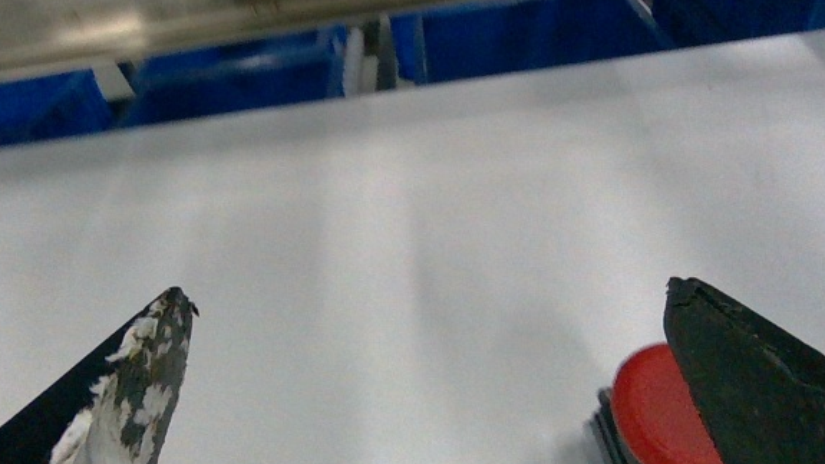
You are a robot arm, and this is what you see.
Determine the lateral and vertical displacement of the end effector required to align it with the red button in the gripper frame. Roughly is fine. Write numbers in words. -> right: two inches, down: two inches
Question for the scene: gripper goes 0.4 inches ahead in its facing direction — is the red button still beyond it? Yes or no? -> yes
